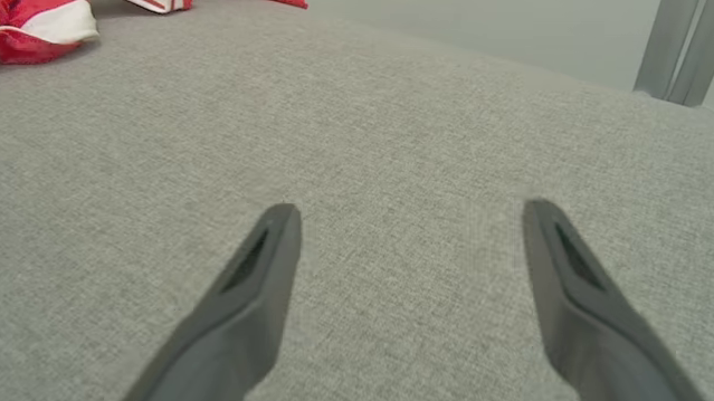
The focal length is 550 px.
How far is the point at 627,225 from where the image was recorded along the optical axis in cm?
21.9

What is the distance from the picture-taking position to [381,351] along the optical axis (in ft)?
0.574

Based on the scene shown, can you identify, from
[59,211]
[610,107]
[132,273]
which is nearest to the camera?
[132,273]

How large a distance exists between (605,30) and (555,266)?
601 mm

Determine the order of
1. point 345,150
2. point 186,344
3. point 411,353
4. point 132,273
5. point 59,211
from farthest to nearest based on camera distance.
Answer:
point 345,150 → point 59,211 → point 132,273 → point 411,353 → point 186,344

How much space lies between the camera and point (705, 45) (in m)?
0.551

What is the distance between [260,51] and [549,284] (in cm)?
30.4

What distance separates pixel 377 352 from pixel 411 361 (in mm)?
11

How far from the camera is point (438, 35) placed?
721 mm

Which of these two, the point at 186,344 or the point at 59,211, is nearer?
the point at 186,344

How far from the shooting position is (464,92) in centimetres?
31.7

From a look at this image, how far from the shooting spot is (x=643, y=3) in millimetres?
563

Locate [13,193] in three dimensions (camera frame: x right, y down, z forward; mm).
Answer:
(-147, -3, 242)

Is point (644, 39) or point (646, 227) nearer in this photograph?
point (646, 227)

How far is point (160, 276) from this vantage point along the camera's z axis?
0.202 metres

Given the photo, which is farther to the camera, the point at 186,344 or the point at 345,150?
the point at 345,150

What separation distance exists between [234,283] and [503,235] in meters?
0.145

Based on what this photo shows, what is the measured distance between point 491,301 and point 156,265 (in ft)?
0.394

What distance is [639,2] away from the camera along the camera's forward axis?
1.846ft

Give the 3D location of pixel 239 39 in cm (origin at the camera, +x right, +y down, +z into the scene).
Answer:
(-8.0, -10.9, 37.4)

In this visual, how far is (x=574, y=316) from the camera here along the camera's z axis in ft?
0.261

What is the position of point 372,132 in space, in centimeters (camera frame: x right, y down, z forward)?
(0.7, -3.4, 27.4)

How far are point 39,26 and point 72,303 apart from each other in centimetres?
23.4
